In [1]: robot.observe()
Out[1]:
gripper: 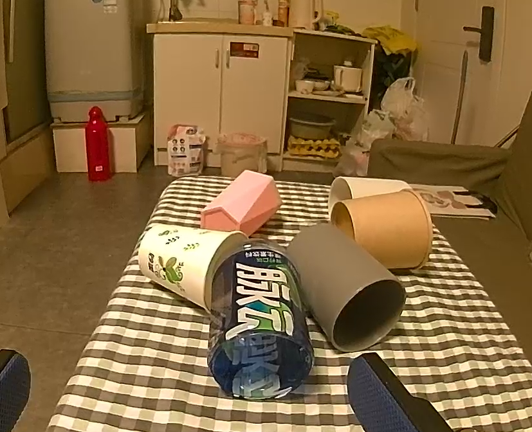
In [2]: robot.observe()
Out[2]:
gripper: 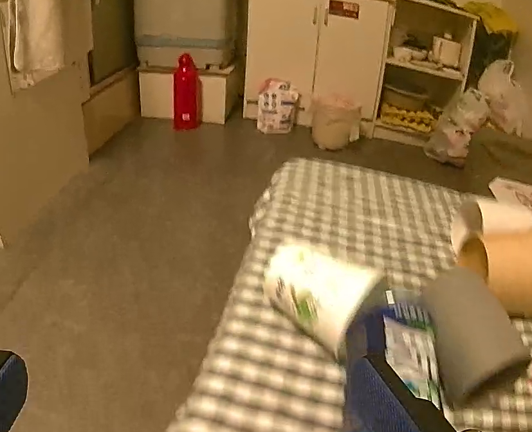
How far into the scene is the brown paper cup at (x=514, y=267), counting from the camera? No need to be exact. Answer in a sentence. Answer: Relative to the camera, the brown paper cup at (x=514, y=267) sits at a depth of 1 foot.
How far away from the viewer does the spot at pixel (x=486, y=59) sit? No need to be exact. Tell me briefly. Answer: The spot at pixel (x=486, y=59) sits 6 feet from the camera.
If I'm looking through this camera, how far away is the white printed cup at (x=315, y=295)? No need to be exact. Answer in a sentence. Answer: The z-distance from the camera to the white printed cup at (x=315, y=295) is 1 foot.
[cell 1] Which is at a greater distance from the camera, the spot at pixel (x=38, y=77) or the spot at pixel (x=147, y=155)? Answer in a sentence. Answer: For the spot at pixel (x=38, y=77) versus the spot at pixel (x=147, y=155), the deeper object is the spot at pixel (x=147, y=155).
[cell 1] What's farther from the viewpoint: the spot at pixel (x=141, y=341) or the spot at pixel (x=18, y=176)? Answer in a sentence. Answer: Between the spot at pixel (x=141, y=341) and the spot at pixel (x=18, y=176), the greater distance from the camera belongs to the spot at pixel (x=18, y=176).
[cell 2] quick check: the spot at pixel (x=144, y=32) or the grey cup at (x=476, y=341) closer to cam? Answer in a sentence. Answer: From the camera's viewpoint, the closer of the spot at pixel (x=144, y=32) and the grey cup at (x=476, y=341) is the grey cup at (x=476, y=341).
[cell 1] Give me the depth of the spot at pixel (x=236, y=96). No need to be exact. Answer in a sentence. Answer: The range from the camera to the spot at pixel (x=236, y=96) is 7 feet.
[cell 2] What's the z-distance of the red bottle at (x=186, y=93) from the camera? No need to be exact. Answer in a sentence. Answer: In camera coordinates, the red bottle at (x=186, y=93) has a depth of 6 feet.
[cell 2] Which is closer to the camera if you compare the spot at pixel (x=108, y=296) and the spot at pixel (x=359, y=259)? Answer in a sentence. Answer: Comparing the spot at pixel (x=108, y=296) and the spot at pixel (x=359, y=259), the smaller distance from the camera belongs to the spot at pixel (x=359, y=259).
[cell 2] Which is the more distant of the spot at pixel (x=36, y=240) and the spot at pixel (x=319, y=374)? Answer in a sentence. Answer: Ranking the spot at pixel (x=36, y=240) and the spot at pixel (x=319, y=374) by depth, the farther comes out as the spot at pixel (x=36, y=240).
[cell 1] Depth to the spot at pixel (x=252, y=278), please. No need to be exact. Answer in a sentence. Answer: In camera coordinates, the spot at pixel (x=252, y=278) has a depth of 1 foot.
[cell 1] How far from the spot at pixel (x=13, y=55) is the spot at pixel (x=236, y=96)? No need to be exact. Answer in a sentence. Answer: Going straight from the spot at pixel (x=236, y=96) to the spot at pixel (x=13, y=55) covers 4 feet.
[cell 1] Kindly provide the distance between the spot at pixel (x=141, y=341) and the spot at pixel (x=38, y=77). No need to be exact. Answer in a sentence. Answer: The vector from the spot at pixel (x=141, y=341) to the spot at pixel (x=38, y=77) has a length of 6 feet.
